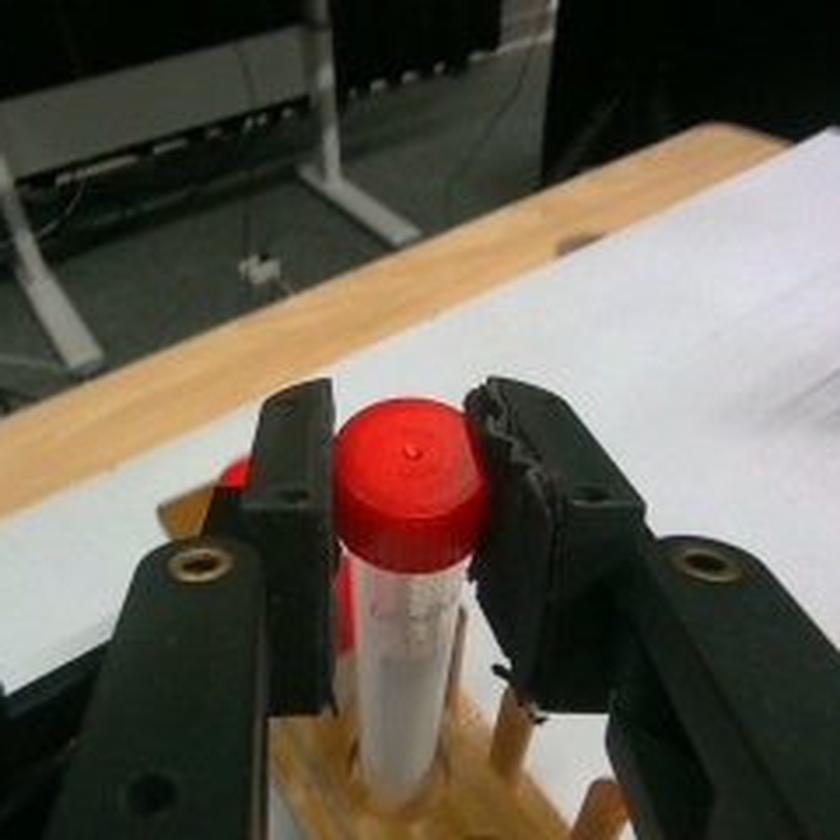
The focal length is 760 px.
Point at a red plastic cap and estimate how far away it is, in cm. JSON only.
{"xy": [411, 481], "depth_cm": 8.3}
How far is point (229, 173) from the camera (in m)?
2.05
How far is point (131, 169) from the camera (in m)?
2.09
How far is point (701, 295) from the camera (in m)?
0.44
